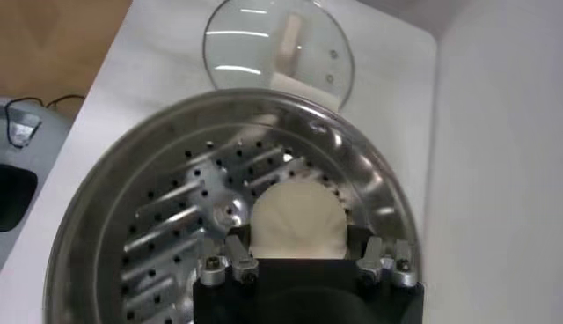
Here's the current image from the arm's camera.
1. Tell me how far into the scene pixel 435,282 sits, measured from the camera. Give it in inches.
18 inches
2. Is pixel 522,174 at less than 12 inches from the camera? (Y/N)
N
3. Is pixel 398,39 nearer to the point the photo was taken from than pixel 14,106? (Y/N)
Y
